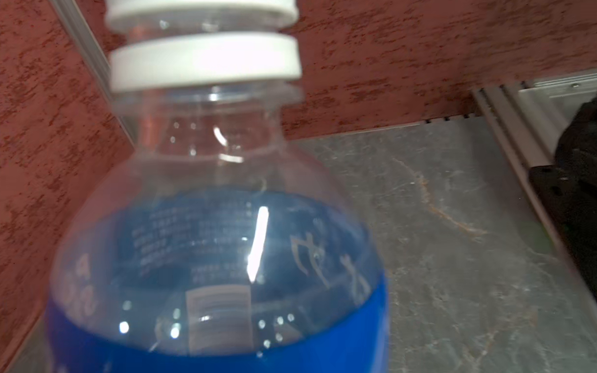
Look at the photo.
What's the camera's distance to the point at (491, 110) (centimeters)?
Approx. 63.7 centimeters.
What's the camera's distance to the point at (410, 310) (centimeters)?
Approx. 41.5 centimeters.
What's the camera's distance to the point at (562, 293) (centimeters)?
Approx. 40.6 centimeters.
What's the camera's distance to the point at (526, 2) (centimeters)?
Approx. 58.2 centimeters.
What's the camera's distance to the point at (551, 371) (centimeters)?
Approx. 35.9 centimeters.
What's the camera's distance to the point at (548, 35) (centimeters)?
Approx. 61.6 centimeters.
